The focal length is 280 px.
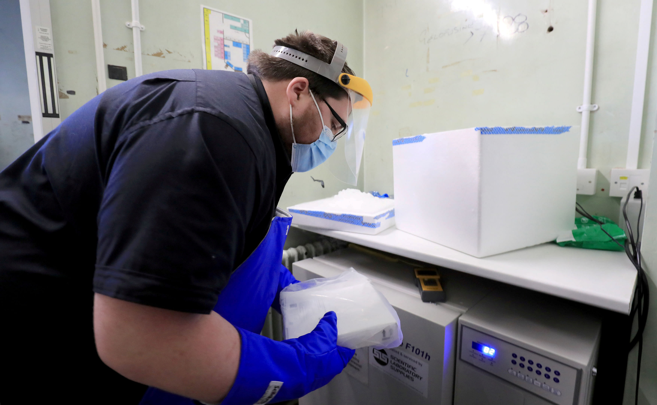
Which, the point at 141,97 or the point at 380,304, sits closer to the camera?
the point at 141,97

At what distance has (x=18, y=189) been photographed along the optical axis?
1.62 feet

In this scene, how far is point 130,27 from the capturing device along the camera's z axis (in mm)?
1069

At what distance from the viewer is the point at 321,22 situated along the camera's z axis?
1629 millimetres

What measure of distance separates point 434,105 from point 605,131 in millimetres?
688

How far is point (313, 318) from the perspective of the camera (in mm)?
738

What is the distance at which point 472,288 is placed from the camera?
0.96m

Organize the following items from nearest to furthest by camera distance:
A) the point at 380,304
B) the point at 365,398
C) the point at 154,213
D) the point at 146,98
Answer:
the point at 154,213 < the point at 146,98 < the point at 380,304 < the point at 365,398

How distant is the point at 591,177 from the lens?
1045mm

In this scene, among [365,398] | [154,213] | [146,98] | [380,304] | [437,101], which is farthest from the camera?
[437,101]

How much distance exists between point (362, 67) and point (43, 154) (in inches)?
68.5

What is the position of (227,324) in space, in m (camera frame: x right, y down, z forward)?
(-0.17, 0.21, 0.48)

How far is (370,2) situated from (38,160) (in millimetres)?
1895

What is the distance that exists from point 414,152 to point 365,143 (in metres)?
0.97

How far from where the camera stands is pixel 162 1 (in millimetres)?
1130

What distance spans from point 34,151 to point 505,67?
157 centimetres

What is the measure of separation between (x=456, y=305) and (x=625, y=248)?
1.62 feet

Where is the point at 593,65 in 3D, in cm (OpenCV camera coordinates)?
(96, -50, 103)

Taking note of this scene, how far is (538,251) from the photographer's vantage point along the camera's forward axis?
2.76 feet

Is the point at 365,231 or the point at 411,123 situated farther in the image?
the point at 411,123

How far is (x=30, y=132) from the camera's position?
38.6 inches

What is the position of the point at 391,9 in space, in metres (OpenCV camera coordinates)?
(0.37, -1.12, 1.65)
